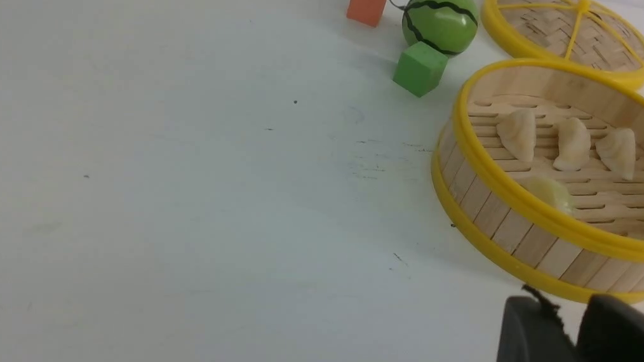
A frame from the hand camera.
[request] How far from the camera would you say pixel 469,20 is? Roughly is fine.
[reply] Around 568 millimeters
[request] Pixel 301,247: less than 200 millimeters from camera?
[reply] No
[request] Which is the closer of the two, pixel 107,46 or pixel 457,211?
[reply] Pixel 457,211
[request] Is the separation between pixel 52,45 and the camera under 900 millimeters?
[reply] Yes
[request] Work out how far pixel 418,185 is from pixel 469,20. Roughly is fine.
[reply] Around 199 millimeters
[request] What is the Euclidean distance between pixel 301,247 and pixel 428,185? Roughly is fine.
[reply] Around 134 millimeters
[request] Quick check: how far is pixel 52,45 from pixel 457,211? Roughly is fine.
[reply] Around 373 millimeters
